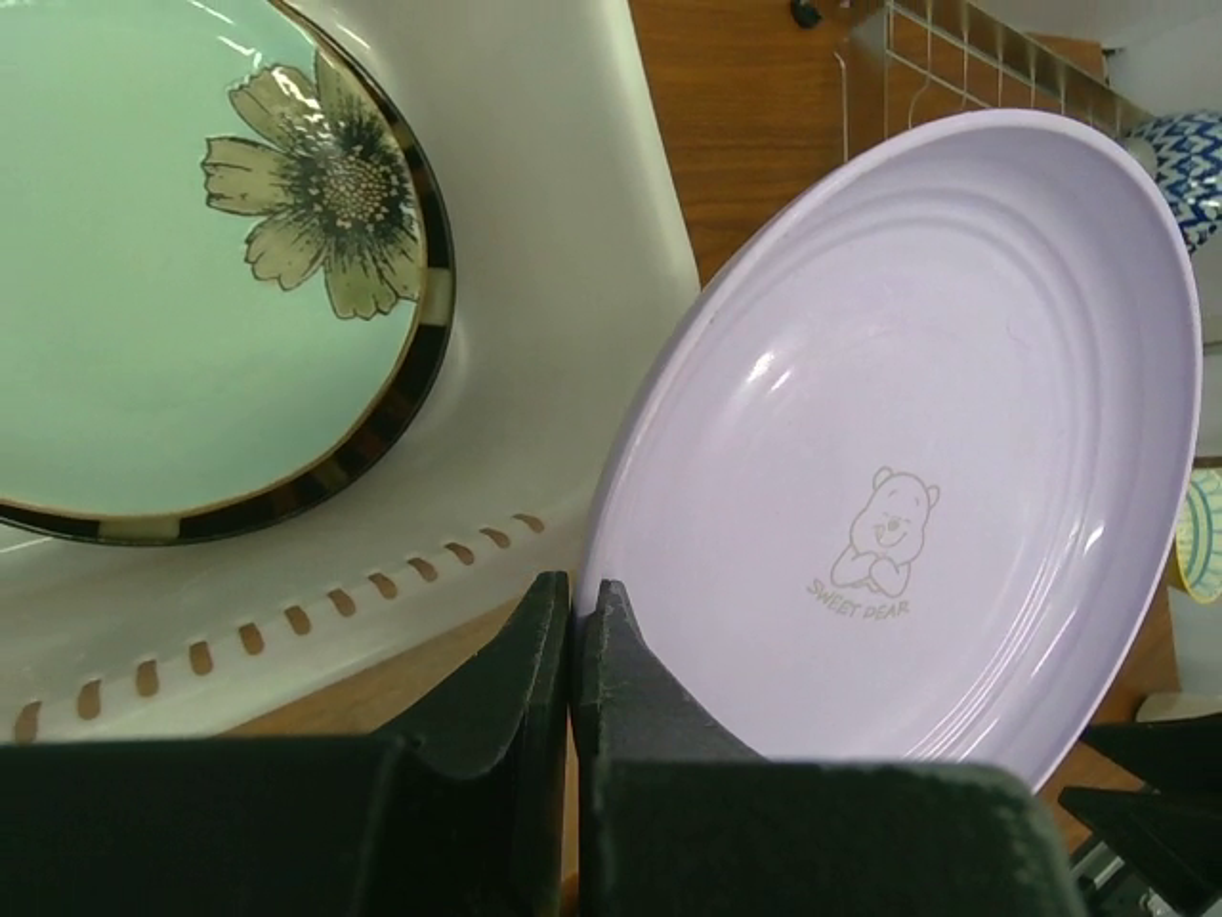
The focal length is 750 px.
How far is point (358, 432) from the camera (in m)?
0.310
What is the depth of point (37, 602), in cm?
25.6
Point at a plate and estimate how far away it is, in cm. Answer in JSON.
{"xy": [898, 476], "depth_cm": 18.7}
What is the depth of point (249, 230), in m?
0.280
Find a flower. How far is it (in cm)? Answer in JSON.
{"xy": [329, 180], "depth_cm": 29.2}
